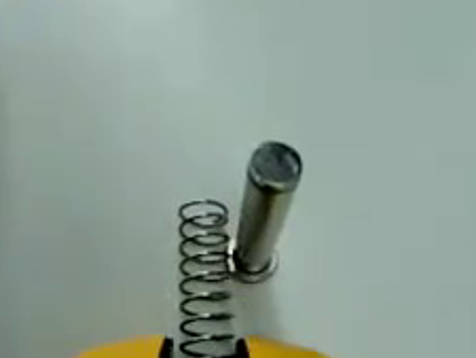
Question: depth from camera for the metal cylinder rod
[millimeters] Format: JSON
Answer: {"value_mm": 91}

